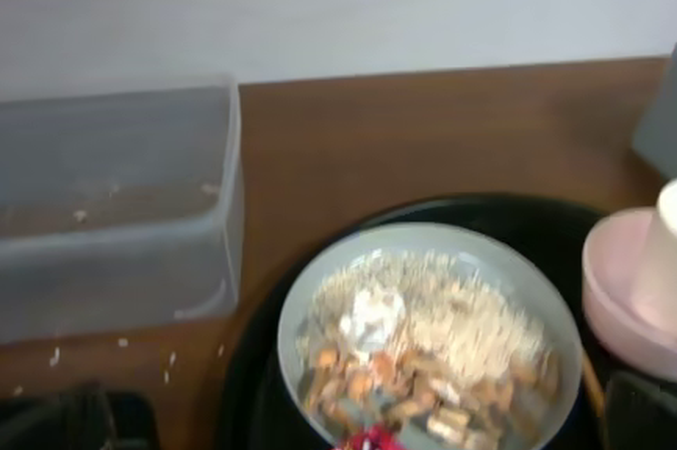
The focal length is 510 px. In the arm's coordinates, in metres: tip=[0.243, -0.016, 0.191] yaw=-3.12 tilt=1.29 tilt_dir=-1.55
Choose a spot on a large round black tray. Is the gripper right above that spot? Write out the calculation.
Large round black tray: pixel (271, 449)
Spot straight below the gripper: below the picture
Error right in the picture ≈ -0.052 m
Error up in the picture ≈ 0.077 m
Picture right, in the arm's axes = (cos(yaw), sin(yaw)) = (cos(-3.12), sin(-3.12)) = (-1.000, -0.022)
Picture up, in the arm's axes = (-sin(yaw), cos(yaw)) = (0.022, -1.000)
Move = error right × picture right + error up × picture up = -0.052 × (-1.000, -0.022) + 0.077 × (0.022, -1.000) = (0.054, -0.076) m
New position = tip + move = (0.243, -0.016) + (0.054, -0.076) = (0.297, -0.092) m
Length of the move = √(0.054² + (-0.076)²) = 0.093 m
Lined up (within 0.02 m)? 0.093 ≥ 0.02, so no
